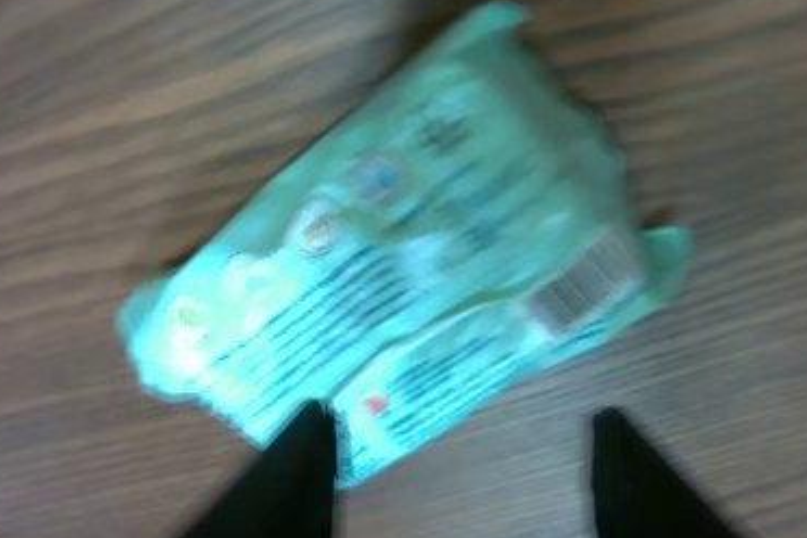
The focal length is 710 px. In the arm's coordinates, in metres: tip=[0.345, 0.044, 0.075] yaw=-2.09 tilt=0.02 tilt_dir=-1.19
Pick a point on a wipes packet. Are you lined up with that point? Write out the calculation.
Wipes packet: at (437, 259)
Spot straight below the gripper: (478, 258)
Gap right in the image: about -0.008 m
Gap up in the image: about 0.000 m
Image right, in the arm's axes = (cos(yaw), sin(yaw)) = (cos(-2.09), sin(-2.09)) = (-0.496, -0.868)
Image up, in the arm's axes = (-sin(yaw), cos(yaw)) = (0.868, -0.496)
Move = gap right * image right + gap up * image up = -0.008 * (-0.496, -0.868) + 0.000 * (0.868, -0.496) = (0.004, 0.007) m
Target = tip + move = (0.345, 0.044) + (0.004, 0.007) = (0.349, 0.051) m
Distance to move = sqrt(0.004^2 + 0.007^2) = 0.008 m
Lined up (within 0.02 m)? 0.008 < 0.02, so yes
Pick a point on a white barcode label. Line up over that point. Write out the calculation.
White barcode label: at (601, 278)
Spot straight below the gripper: (478, 258)
Gap right in the image: about 0.025 m
Gap up in the image: about -0.006 m
Image right, in the arm's axes = (cos(yaw), sin(yaw)) = (cos(-2.09), sin(-2.09)) = (-0.496, -0.868)
Image up, in the arm's axes = (-sin(yaw), cos(yaw)) = (0.868, -0.496)
Move = gap right * image right + gap up * image up = 0.025 * (-0.496, -0.868) + (-0.006) * (0.868, -0.496) = (-0.018, -0.019) m
Target = tip + move = (0.345, 0.044) + (-0.018, -0.019) = (0.327, 0.025) m
Distance to move = sqrt((-0.018)^2 + (-0.019)^2) = 0.026 m
Lined up already (within 0.02 m)? 0.026 >= 0.02, so no
